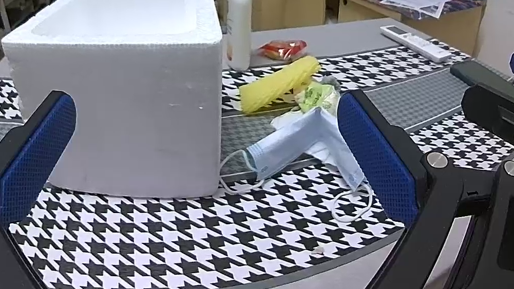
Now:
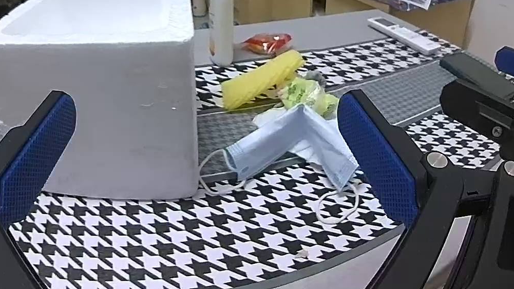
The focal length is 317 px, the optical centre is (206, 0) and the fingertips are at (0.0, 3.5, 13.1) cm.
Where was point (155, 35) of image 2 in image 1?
[184, 37]
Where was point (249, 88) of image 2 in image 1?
[266, 92]
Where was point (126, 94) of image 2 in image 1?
[154, 94]
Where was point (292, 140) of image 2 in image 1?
[309, 141]
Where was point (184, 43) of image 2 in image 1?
[213, 45]
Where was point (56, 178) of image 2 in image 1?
[78, 176]
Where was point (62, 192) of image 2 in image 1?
[83, 190]
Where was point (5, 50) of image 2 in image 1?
[37, 49]
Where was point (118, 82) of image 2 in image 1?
[144, 83]
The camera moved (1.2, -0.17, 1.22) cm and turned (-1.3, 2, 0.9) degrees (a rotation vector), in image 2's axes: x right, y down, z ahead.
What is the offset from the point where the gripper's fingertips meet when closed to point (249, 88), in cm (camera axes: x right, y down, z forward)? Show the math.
Same point in image 1: (266, 92)
Lens distortion: small
Corrected for the turn = (266, 92) rotated by (1.3, -2, -0.9) degrees = (256, 83)
Shift in x = 256 - 249 = 7 px, too small to triangulate
Depth by eye ≈ 38.3 cm
Right of the camera ≈ 5.5 cm
Down from the camera ≈ 11.0 cm
Offset = (right, down, depth) - fingertips = (5.5, 11.0, 38.3) - (0.0, 3.5, 13.1) = (5.5, 7.5, 25.2) cm
Between the fingers? no
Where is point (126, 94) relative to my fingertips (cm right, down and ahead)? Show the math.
Same point in image 1: (154, 94)
Lens distortion: too large to triangulate
Depth by eye ≈ 20.8 cm
Right of the camera ≈ -5.5 cm
Down from the camera ≈ 6.6 cm
Offset = (right, down, depth) - fingertips = (-5.5, 6.6, 20.8) - (0.0, 3.5, 13.1) = (-5.5, 3.1, 7.7) cm
Between the fingers? no
